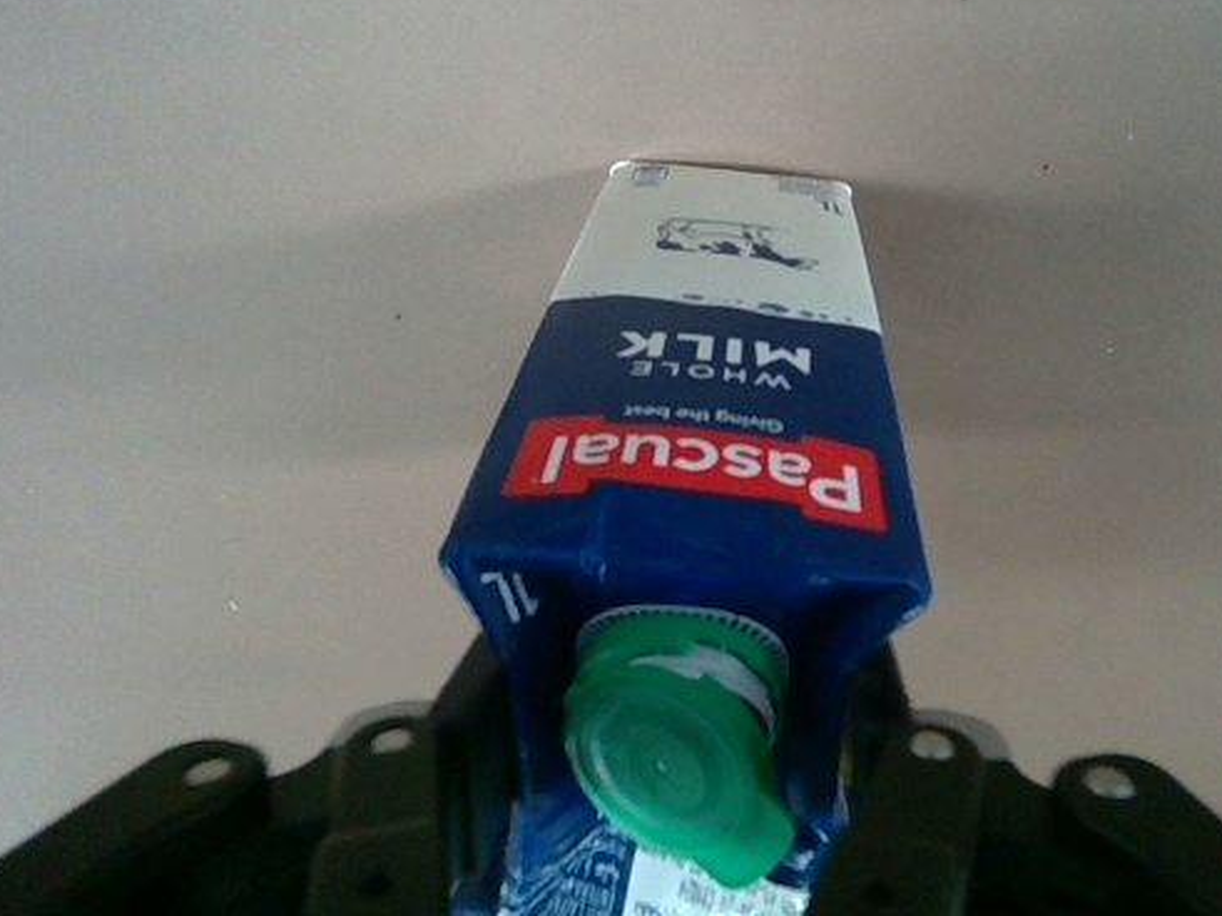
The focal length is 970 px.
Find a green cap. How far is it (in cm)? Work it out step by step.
Pixel: (675, 698)
Opposite edges: (671, 609), (682, 858)
Span in the image = √((682 - 671)² + (858 - 609)²) = 249 px
Actual span ≈ 3.3 cm
Distance = focal length × actual span / span in the image = 970 × 3.3 / 249 = 12.9 cm
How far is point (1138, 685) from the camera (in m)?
0.399
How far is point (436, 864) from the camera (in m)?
0.087
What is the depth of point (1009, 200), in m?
0.306
